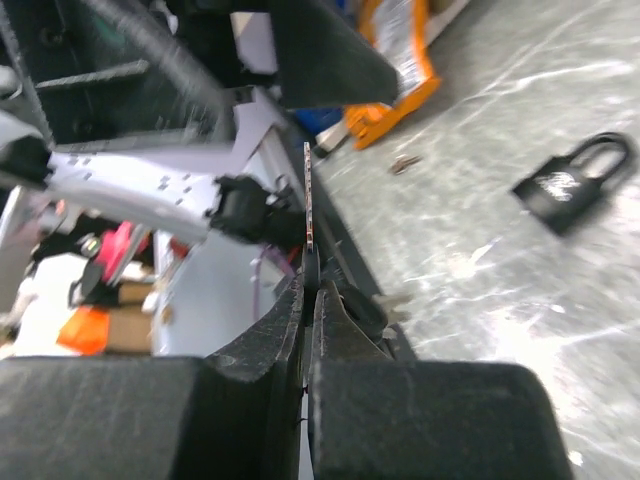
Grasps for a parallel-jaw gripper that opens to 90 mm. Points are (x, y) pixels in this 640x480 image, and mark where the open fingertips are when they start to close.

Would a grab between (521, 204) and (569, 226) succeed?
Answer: No

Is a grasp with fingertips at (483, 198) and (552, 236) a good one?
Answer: No

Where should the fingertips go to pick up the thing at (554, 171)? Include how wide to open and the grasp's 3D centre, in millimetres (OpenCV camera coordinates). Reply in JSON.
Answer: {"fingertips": [[524, 223], [610, 160]], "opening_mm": 81, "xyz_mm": [203, -38, 333]}

